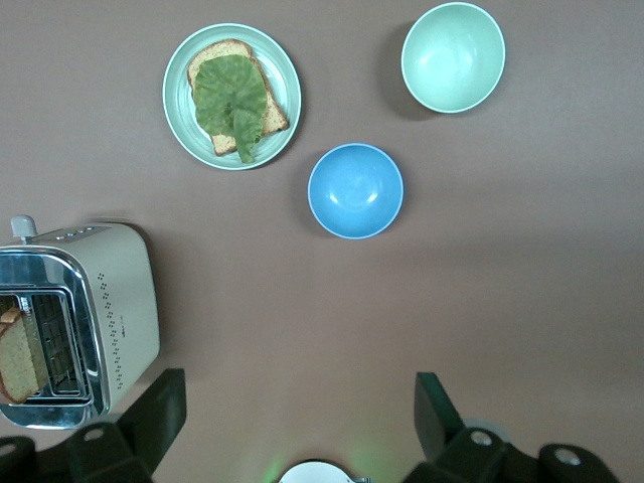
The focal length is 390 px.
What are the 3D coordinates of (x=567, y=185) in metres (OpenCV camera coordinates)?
(0.371, -0.092, 0.593)

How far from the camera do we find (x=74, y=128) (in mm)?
591

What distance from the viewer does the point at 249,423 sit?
710 millimetres

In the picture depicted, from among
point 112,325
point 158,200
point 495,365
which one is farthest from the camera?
point 495,365

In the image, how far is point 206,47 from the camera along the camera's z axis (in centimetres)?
54.3

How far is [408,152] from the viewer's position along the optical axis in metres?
0.590

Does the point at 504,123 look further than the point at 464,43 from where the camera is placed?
Yes

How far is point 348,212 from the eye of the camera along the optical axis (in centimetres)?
59.4

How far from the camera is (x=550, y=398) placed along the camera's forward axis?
0.681 m

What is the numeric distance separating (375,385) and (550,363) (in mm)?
303

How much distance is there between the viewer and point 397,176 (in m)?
0.542

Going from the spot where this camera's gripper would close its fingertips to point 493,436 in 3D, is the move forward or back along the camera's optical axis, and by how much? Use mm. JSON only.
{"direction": "back", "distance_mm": 60}

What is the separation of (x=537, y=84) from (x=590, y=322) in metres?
0.396

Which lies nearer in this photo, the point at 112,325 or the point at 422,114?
the point at 112,325

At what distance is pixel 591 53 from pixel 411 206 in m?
0.328

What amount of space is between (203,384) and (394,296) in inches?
14.72

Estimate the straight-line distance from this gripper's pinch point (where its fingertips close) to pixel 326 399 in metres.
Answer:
0.571

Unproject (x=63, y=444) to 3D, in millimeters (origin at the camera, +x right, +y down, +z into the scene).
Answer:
(-73, 55, 108)

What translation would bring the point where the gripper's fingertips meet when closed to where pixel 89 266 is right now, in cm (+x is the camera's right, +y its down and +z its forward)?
(-28.1, -3.7, 31.3)

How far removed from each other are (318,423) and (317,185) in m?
0.432

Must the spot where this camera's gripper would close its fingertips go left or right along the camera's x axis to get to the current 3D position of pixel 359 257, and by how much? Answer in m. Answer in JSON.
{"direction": "right", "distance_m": 0.066}

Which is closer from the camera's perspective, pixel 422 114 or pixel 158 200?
pixel 422 114

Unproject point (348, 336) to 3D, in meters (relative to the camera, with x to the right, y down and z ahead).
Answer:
(0.040, 0.154, 0.663)

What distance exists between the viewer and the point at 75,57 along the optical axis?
0.567 meters

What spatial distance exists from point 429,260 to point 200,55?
1.496ft

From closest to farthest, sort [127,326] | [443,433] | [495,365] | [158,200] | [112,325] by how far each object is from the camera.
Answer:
[443,433] → [112,325] → [127,326] → [158,200] → [495,365]

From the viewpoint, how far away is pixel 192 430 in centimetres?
71.7
